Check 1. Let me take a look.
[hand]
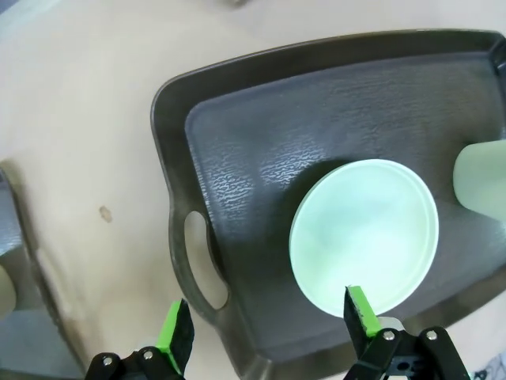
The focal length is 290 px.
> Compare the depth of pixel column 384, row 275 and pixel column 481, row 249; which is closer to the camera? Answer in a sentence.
Pixel column 384, row 275 is the nearer one.
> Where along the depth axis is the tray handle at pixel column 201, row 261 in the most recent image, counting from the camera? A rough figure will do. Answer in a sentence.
I'd estimate 235 mm.
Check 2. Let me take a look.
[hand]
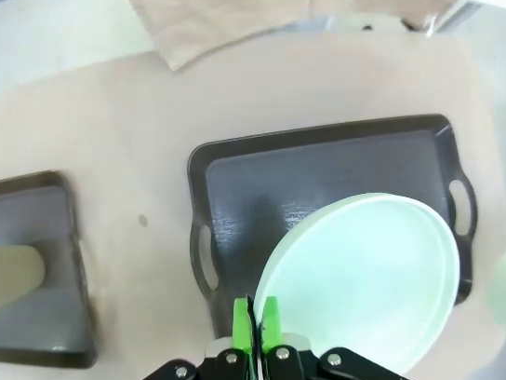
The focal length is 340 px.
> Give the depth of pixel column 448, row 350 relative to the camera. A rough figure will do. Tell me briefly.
About 501 mm from the camera.
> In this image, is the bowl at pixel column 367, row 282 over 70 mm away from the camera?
yes
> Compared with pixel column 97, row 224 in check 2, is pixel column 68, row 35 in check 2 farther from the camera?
yes
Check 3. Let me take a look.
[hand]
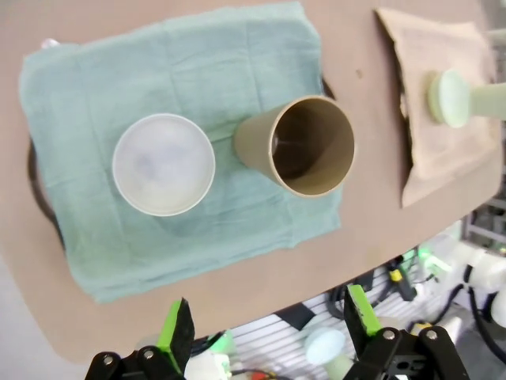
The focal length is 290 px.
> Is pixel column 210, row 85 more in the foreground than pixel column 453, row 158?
yes
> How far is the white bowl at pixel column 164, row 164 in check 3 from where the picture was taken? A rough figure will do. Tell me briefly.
343 mm or so.
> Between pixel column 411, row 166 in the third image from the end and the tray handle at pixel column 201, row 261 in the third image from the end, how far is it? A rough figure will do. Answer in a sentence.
I get 212 mm.
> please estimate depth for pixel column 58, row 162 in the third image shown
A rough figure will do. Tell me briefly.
Roughly 307 mm.
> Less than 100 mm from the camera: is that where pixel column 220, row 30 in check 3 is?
no
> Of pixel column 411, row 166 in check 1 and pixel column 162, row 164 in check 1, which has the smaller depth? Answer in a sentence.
Pixel column 162, row 164 in check 1 is closest.
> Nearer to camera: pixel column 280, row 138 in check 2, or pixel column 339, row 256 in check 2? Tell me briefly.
Closer: pixel column 339, row 256 in check 2
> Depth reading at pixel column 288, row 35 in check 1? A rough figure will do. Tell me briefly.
Maybe 222 mm.
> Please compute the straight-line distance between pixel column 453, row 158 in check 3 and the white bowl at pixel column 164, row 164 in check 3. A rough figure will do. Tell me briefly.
Straight line: 596 mm.
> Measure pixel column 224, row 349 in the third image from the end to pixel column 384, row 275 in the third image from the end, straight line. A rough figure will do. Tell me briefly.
About 163 mm.
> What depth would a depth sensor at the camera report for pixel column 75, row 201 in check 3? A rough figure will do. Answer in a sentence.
Pixel column 75, row 201 in check 3 sits about 325 mm away.
